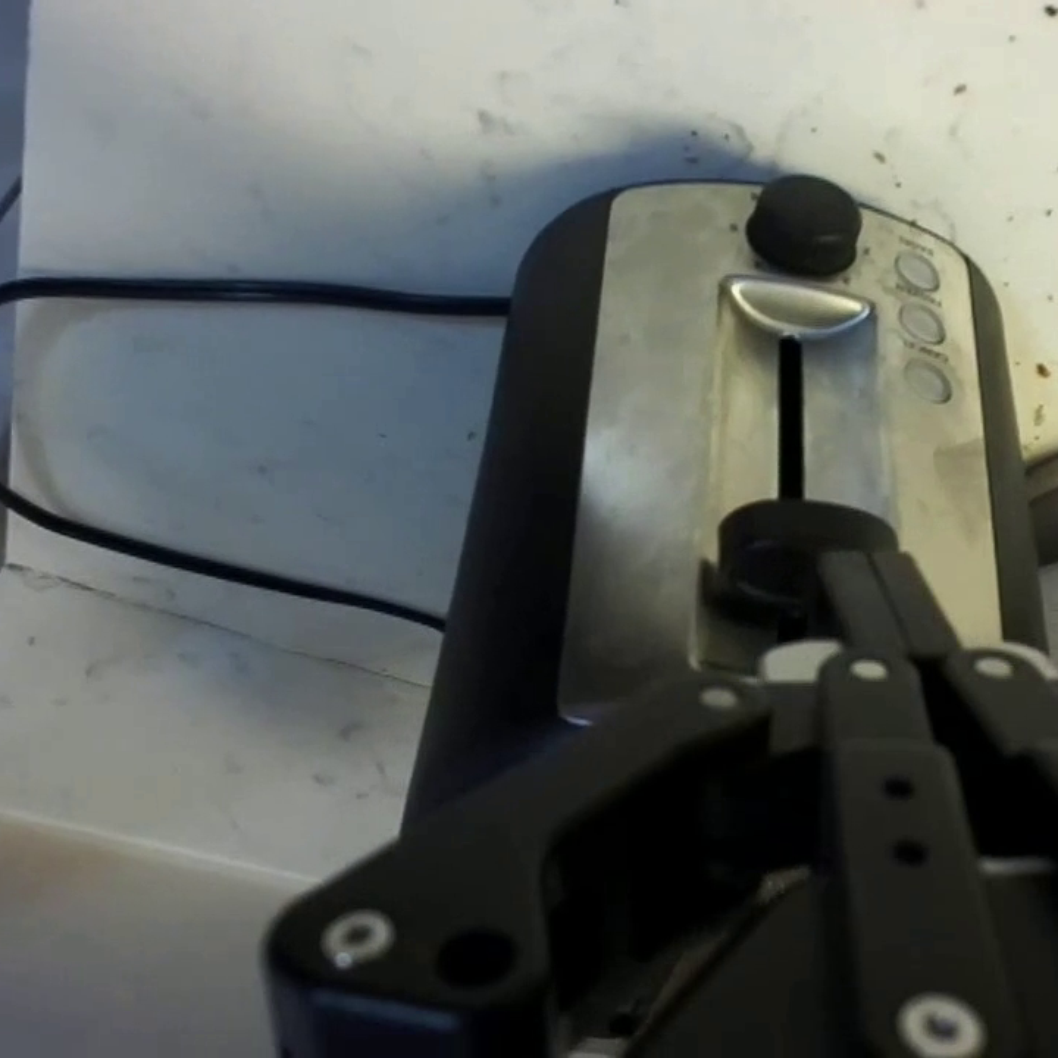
**Question:** need width of the round black knob at pixel (807,227)
**Answer:** 0.026 m.

**Question:** Estimate the camera's range to the round black knob at pixel (807,227).
**Answer:** 0.257 m.

